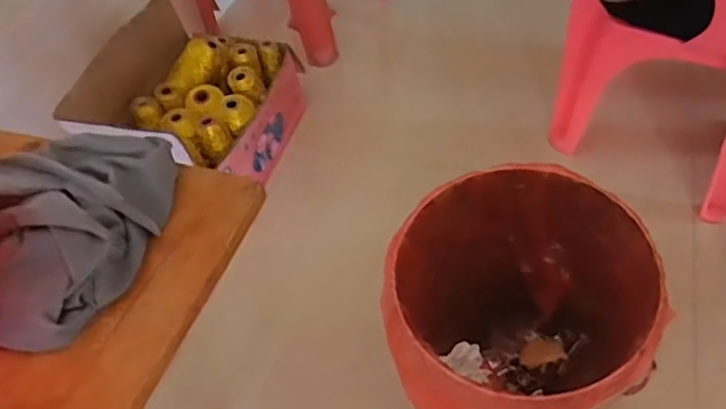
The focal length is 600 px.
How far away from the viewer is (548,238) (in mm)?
834

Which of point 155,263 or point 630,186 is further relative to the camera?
point 630,186

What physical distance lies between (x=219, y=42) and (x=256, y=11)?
0.51 metres

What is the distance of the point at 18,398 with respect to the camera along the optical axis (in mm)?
416

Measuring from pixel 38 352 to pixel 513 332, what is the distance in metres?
0.67

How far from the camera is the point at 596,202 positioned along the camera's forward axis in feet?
2.44

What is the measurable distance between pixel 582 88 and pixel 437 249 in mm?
473

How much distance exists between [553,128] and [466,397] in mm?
701

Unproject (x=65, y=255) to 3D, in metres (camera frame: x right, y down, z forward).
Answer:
(-0.191, 0.033, 0.438)

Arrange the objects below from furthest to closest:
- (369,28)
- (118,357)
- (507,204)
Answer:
(369,28), (507,204), (118,357)

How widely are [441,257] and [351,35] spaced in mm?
1155

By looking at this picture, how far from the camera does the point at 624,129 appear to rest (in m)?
1.13

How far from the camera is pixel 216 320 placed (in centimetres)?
95.7

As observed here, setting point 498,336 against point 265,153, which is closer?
point 498,336

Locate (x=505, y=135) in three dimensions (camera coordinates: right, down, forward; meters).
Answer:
(0.297, -0.142, 1.211)

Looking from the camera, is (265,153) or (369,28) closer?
(265,153)

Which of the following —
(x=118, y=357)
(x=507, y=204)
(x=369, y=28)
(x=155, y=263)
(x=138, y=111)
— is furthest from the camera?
(x=369, y=28)

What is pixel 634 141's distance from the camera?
3.662 feet

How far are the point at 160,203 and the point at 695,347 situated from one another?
0.79m

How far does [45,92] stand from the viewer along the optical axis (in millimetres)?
1195

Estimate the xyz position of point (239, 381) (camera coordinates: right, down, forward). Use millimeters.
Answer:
(-170, 254, 918)

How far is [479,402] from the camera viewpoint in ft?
1.99

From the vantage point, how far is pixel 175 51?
49.60 inches
